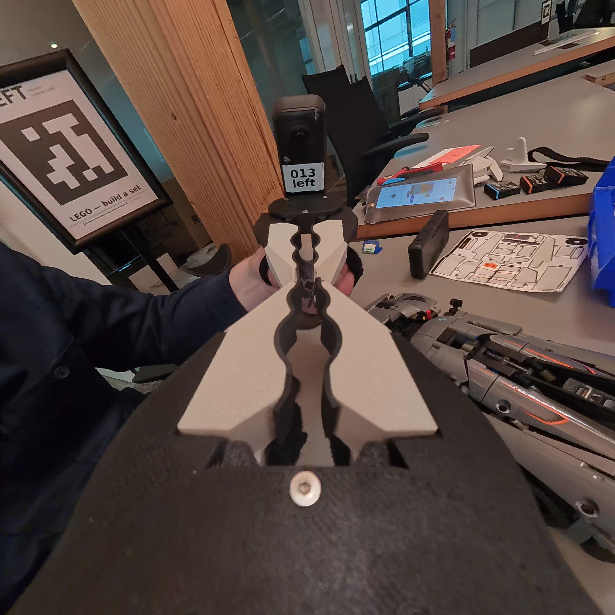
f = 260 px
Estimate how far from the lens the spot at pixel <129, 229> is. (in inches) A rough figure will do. That's 26 in.
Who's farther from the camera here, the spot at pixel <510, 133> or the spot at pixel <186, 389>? Farther: the spot at pixel <510, 133>
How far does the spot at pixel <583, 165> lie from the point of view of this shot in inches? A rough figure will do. About 18 in.
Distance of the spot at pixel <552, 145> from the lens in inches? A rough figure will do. It's about 22 in away.
